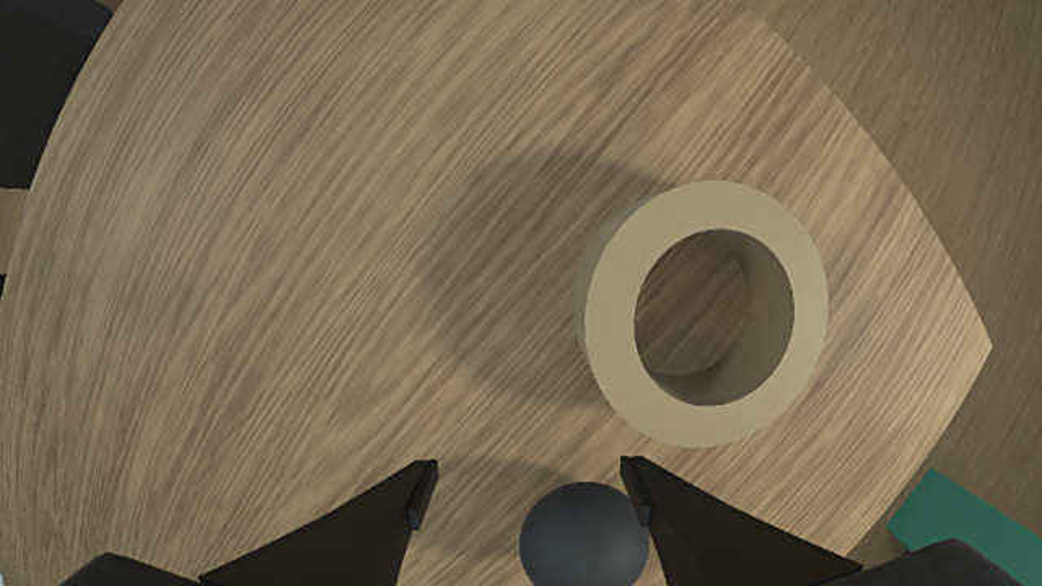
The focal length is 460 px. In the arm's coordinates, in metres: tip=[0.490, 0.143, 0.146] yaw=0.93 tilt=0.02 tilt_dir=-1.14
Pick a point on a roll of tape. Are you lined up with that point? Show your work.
Roll of tape: pixel (762, 341)
Going straight down, the gripper lands at: (529, 361)
Error right in the picture ≈ 0.115 m
Error up in the picture ≈ 0.012 m
Picture right, in the arm's axes = (cos(yaw), sin(yaw)) = (cos(0.93), sin(0.93)) = (0.598, 0.802)
Picture up, in the arm's axes = (-sin(yaw), cos(yaw)) = (-0.802, 0.598)
Move = error right · picture right + error up · picture up = 0.115 · (0.598, 0.802) + 0.012 · (-0.802, 0.598) = (0.059, 0.099) m
New position = tip + move = (0.490, 0.143) + (0.059, 0.099) = (0.549, 0.242) m
Length of the move = √(0.059² + 0.099²) = 0.115 m
Lined up (within 0.02 m)? 0.115 ≥ 0.02, so no
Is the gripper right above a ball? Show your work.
Ball: pixel (583, 537)
Going straight down, the gripper lands at: (529, 361)
Error right in the picture ≈ 0.023 m
Error up in the picture ≈ -0.068 m
Picture right, in the arm's axes = (cos(yaw), sin(yaw)) = (cos(0.93), sin(0.93)) = (0.598, 0.802)
Picture up, in the arm's axes = (-sin(yaw), cos(yaw)) = (-0.802, 0.598)
Move = error right · picture right + error up · picture up = 0.023 · (0.598, 0.802) + (-0.068) · (-0.802, 0.598) = (0.068, -0.022) m
New position = tip + move = (0.490, 0.143) + (0.068, -0.022) = (0.558, 0.121) m
Length of the move = √(0.068² + (-0.022)²) = 0.071 m
Lined up (within 0.02 m)? 0.071 ≥ 0.02, so no
